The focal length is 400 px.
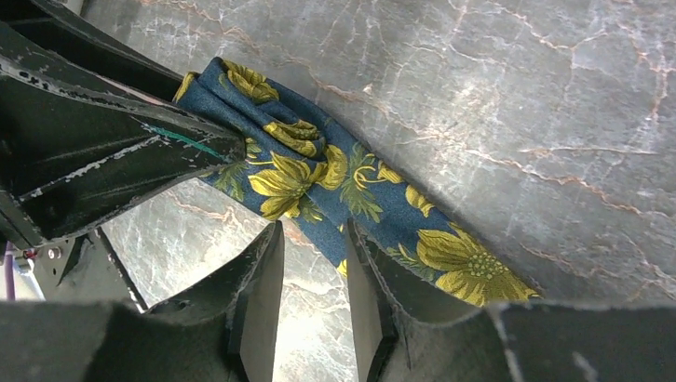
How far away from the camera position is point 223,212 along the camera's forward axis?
22.6 centimetres

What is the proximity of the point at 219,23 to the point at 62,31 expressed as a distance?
0.326 feet

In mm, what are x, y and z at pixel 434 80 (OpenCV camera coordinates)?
(37, -43, 157)

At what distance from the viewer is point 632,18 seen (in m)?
0.124

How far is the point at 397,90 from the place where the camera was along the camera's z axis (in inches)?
6.53

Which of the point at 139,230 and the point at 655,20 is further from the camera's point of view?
the point at 139,230

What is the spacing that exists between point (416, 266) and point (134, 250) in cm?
21.6

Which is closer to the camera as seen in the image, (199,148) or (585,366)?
(585,366)

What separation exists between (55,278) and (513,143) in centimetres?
37.1

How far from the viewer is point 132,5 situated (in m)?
0.263

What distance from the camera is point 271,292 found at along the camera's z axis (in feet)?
0.365

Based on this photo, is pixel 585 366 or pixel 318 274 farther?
pixel 318 274

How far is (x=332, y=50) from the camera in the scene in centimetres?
18.1

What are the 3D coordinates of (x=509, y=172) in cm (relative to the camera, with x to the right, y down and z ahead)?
(6.1, -0.7, 14.5)

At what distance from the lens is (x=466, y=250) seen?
5.75 inches

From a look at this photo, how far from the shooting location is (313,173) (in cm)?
17.0

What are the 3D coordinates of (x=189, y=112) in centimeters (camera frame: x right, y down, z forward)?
(-5.6, -2.9, 14.7)

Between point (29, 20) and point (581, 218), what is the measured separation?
0.193 metres

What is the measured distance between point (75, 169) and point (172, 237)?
0.130m

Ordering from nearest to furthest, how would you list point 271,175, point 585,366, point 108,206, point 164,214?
point 585,366, point 108,206, point 271,175, point 164,214

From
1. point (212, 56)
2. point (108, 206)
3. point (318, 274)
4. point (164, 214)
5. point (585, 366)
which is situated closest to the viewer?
point (585, 366)

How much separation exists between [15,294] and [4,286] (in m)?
0.021

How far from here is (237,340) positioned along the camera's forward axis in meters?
0.067
